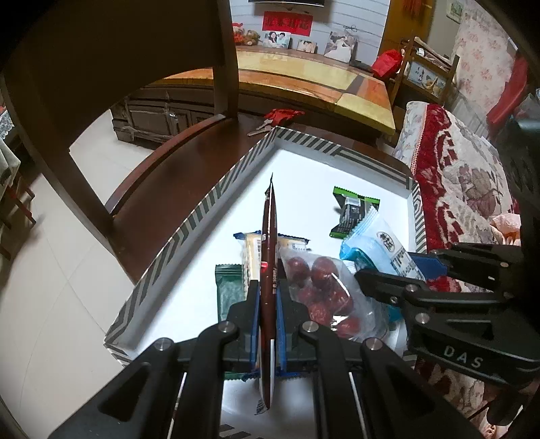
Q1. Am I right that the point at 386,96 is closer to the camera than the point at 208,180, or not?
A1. No

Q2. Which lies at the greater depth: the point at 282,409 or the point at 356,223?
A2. I'd go with the point at 356,223.

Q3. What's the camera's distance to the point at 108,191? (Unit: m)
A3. Approximately 0.809 meters.

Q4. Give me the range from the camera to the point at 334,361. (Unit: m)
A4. Estimated at 0.059 meters.

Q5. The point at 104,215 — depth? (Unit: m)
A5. That's 0.197 meters.

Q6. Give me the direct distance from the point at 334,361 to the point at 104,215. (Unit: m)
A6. The distance is about 0.270 meters.

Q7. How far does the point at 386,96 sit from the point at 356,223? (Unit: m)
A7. Around 0.766 meters, point to point.

